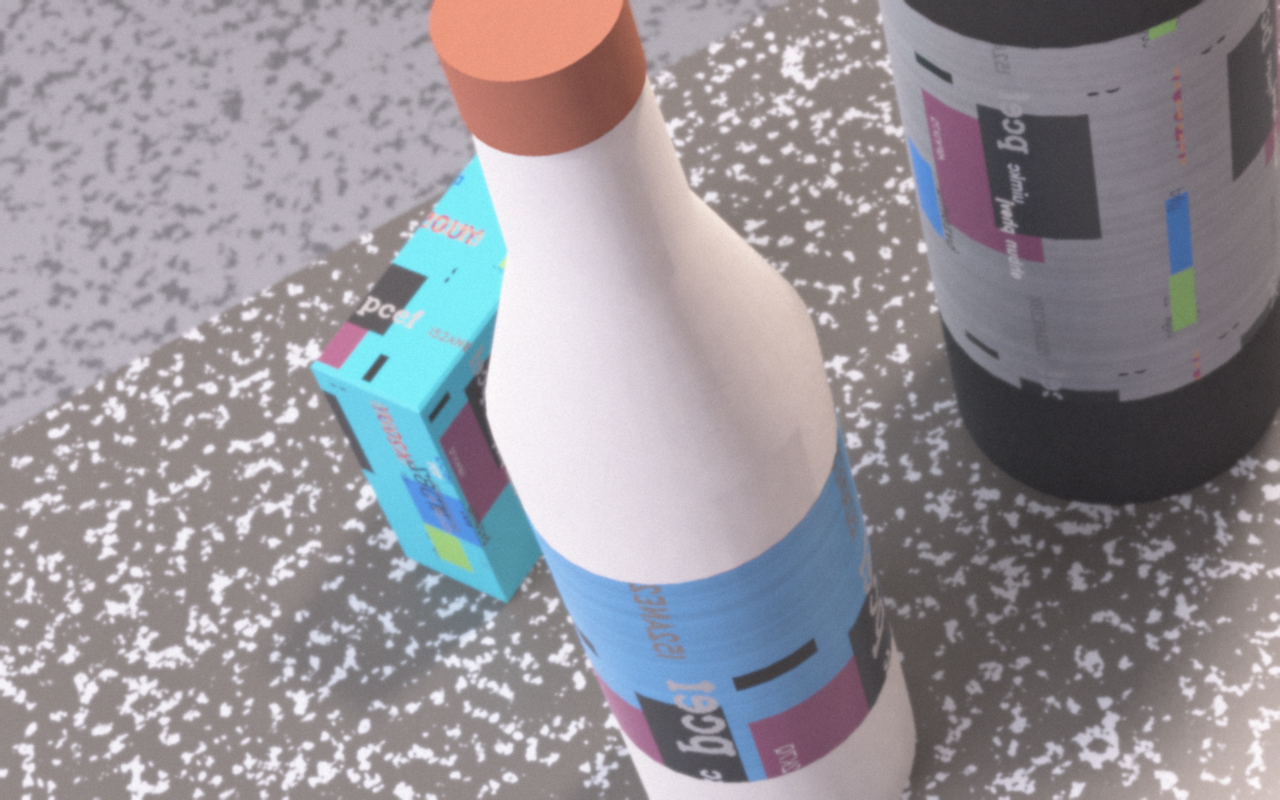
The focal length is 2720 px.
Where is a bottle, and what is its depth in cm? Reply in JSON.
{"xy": [671, 430], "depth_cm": 45.5}
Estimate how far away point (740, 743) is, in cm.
52.8
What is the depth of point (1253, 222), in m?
0.551
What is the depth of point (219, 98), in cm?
205.5
